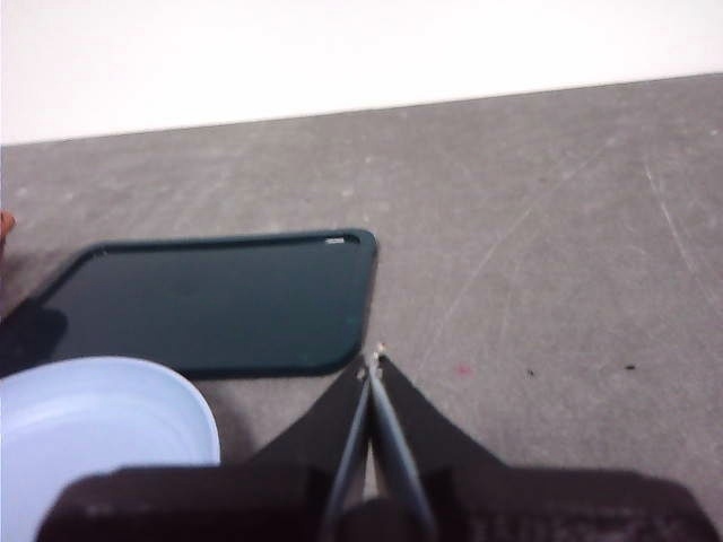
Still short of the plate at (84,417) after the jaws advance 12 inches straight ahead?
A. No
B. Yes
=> A
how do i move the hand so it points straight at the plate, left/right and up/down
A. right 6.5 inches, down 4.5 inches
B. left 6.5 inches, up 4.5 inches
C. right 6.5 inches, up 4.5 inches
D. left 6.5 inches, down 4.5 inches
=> D
